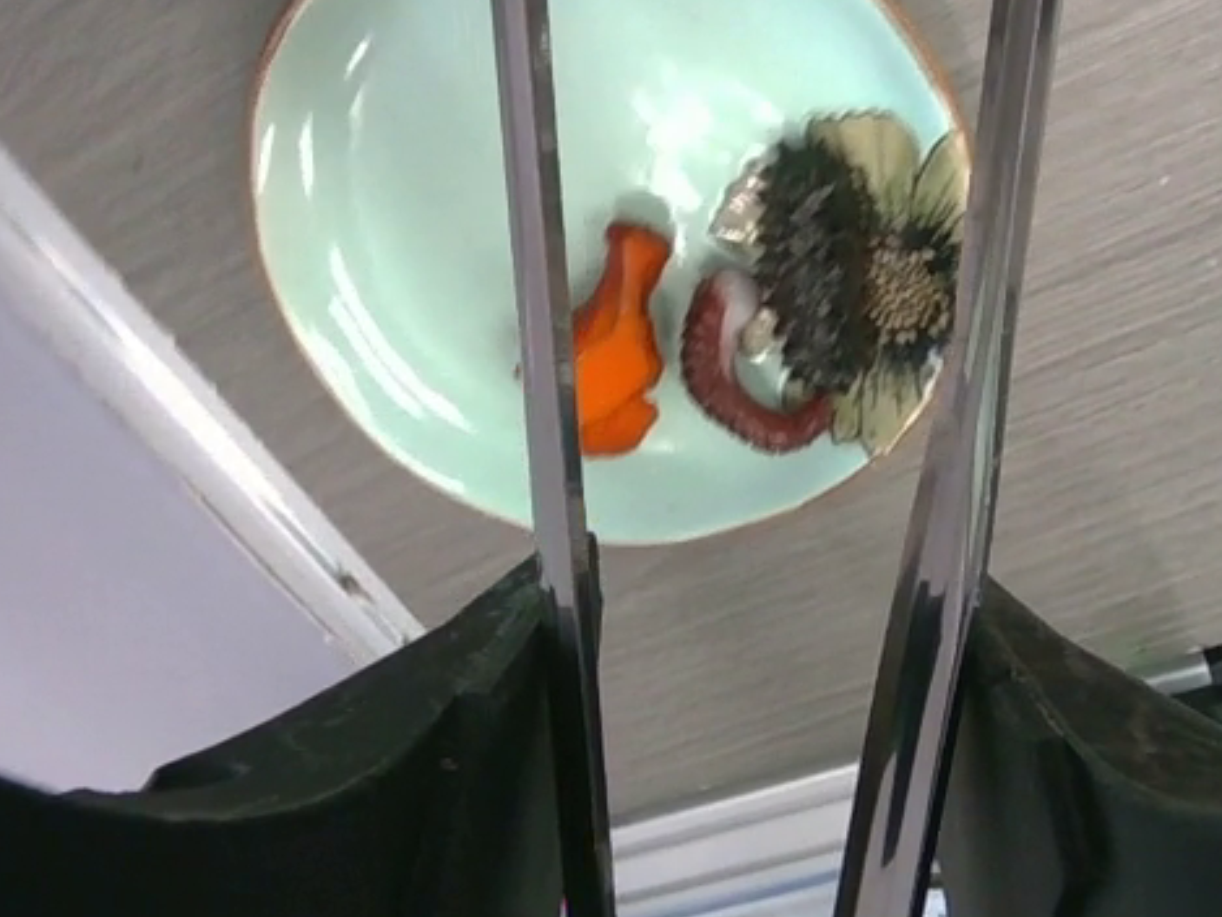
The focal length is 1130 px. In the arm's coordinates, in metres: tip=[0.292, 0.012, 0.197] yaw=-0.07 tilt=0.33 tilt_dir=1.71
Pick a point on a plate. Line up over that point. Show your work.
Plate: at (728, 35)
Spot straight below the gripper: (805, 156)
Gap right in the picture: about -0.020 m
Gap up in the picture: about 0.029 m
Picture right, in the arm's axes = (cos(yaw), sin(yaw)) = (cos(-0.07), sin(-0.07)) = (0.998, -0.070)
Picture up, in the arm's axes = (-sin(yaw), cos(yaw)) = (0.070, 0.998)
Move = gap right * picture right + gap up * picture up = -0.020 * (0.998, -0.070) + 0.029 * (0.070, 0.998) = (-0.018, 0.030) m
Target = tip + move = (0.292, 0.012) + (-0.018, 0.030) = (0.274, 0.042) m
Distance to move = sqrt((-0.018)^2 + 0.030^2) = 0.035 m
Lined up before the move (within 0.02 m)? 0.035 >= 0.02, so no
